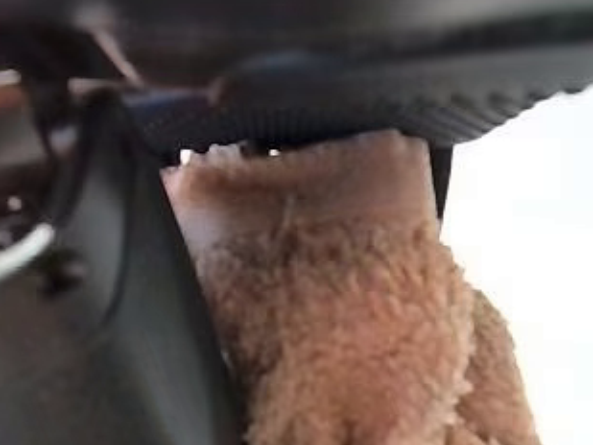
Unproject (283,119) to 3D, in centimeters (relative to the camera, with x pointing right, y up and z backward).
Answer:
(-0.2, 1.3, -7.5)

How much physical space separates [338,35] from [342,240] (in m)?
0.03

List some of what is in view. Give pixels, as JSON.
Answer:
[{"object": "cloth", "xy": [373, 357]}]

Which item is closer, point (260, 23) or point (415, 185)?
point (260, 23)

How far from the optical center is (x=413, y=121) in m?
0.08

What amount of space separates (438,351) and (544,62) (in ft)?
0.12

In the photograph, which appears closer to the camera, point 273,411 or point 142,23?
point 142,23

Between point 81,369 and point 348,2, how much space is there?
0.151 feet

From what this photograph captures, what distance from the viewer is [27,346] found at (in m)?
0.06

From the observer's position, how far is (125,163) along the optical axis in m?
0.06

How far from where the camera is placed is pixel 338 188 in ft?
0.27

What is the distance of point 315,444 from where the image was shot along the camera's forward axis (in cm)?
7.8

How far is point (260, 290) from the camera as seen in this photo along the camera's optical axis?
81 millimetres

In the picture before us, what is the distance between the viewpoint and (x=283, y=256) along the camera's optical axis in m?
0.08

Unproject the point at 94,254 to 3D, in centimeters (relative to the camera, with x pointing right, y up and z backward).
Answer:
(-2.1, -0.3, -5.9)

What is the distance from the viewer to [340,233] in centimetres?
8.0
